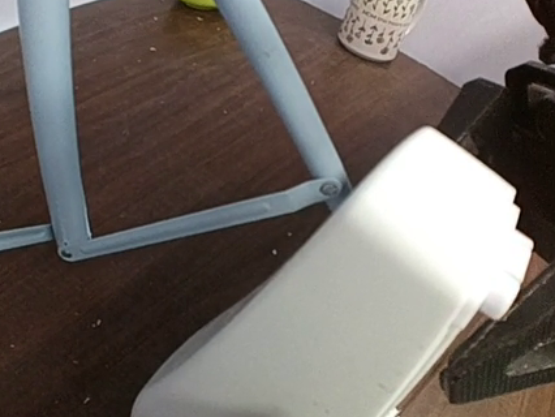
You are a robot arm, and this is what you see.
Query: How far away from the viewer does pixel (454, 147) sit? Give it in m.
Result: 0.081m
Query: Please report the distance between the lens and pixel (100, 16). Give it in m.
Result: 0.494m
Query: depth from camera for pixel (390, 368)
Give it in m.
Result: 0.071m
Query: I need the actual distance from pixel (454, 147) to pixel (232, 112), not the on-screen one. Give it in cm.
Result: 34.5cm
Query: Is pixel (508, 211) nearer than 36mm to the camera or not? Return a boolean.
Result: false
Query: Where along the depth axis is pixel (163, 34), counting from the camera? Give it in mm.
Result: 488mm
